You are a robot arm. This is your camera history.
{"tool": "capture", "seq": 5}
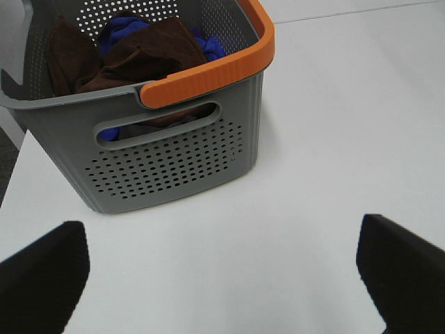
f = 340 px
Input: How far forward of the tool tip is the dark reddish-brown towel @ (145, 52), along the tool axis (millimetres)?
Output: about 372 mm
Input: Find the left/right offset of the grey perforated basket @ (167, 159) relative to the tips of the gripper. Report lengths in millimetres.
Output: left by 54 mm
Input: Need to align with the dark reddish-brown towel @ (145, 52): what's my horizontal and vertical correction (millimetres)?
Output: left by 94 mm / up by 34 mm
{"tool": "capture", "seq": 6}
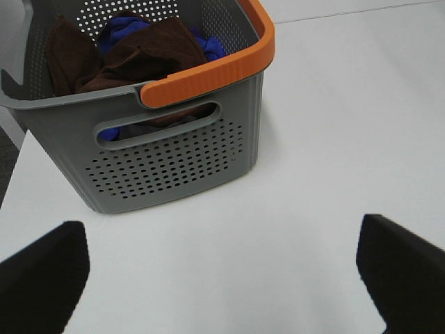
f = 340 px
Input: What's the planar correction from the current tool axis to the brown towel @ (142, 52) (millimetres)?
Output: left by 97 mm / up by 34 mm
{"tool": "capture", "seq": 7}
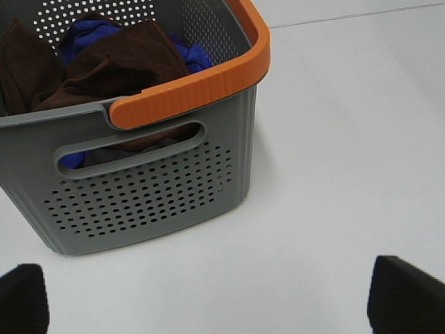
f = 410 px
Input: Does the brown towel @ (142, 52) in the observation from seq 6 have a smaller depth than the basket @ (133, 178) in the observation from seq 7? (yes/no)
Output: no
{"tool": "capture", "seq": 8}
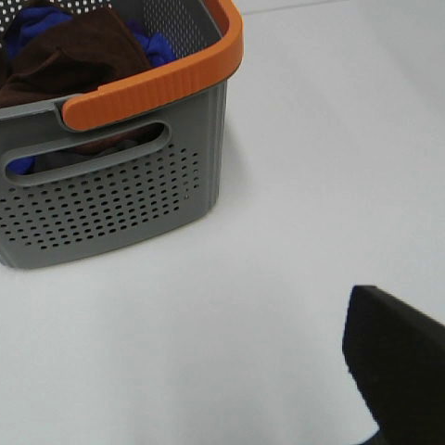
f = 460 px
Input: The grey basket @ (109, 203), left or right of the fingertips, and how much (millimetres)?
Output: left by 40 mm
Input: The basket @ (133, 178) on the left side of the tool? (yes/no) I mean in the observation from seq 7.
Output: yes
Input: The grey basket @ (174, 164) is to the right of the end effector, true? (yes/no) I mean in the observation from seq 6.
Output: no
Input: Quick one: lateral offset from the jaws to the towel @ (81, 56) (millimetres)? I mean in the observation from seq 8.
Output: left by 77 mm
